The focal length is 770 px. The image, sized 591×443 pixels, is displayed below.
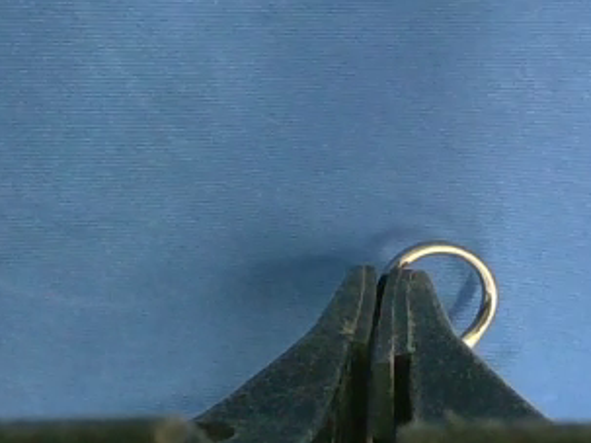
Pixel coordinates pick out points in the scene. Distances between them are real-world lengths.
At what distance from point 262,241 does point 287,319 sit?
1.8cm

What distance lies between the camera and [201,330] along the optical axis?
16.2 cm

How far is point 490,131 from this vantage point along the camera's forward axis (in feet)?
0.537

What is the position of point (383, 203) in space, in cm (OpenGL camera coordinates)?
(1.9, 0.4, -16.3)

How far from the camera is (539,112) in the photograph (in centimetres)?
16.5

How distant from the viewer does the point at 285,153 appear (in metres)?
0.156

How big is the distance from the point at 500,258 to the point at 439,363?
3.30 inches

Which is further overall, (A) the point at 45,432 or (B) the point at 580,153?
(B) the point at 580,153

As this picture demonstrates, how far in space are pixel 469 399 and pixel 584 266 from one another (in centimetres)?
10.8

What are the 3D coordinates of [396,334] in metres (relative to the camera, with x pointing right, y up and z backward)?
(0.014, -0.016, -0.106)

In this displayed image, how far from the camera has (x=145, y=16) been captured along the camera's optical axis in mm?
144

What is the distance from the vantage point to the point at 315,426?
7.7 cm

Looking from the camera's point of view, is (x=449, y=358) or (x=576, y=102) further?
(x=576, y=102)

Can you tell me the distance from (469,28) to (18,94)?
0.088m

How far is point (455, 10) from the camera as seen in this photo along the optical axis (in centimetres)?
15.6

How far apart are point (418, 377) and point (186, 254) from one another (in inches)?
3.04

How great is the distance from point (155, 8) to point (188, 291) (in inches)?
2.17

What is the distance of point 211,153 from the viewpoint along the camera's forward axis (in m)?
0.153

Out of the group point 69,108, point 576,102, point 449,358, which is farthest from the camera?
point 576,102

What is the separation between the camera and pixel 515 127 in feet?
0.540

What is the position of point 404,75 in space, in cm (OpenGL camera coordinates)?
(2.3, 3.0, -15.7)

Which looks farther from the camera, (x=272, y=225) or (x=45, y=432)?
(x=272, y=225)

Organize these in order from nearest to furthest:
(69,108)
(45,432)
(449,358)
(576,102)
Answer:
(45,432) → (449,358) → (69,108) → (576,102)
